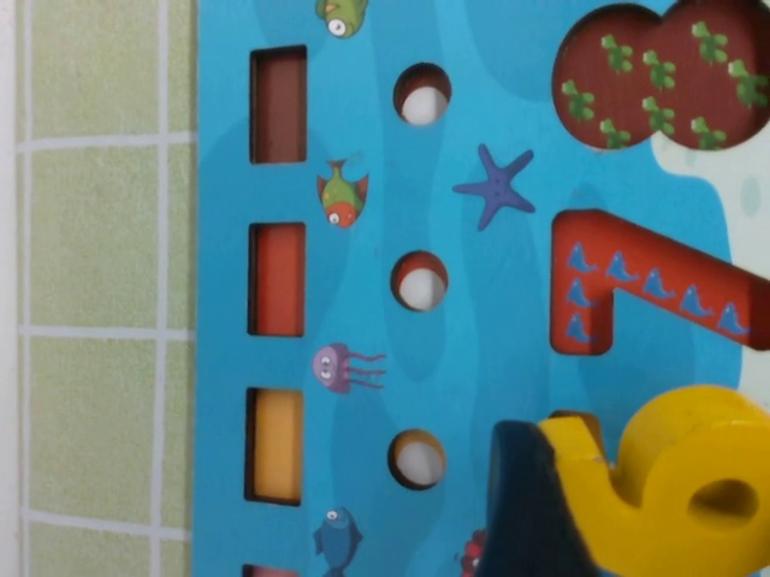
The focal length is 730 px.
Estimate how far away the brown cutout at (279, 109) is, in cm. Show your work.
Real size ≈ 2.4 cm
Endpoints: (279, 48), (279, 161)
Size in pixels = 161 - 48 = 113 px
Depth = focal length * real size / size in pixels = 730 * 2.4 / 113 = 15.5 cm
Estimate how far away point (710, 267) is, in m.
0.13
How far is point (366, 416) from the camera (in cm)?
14.9
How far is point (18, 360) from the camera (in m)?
0.19
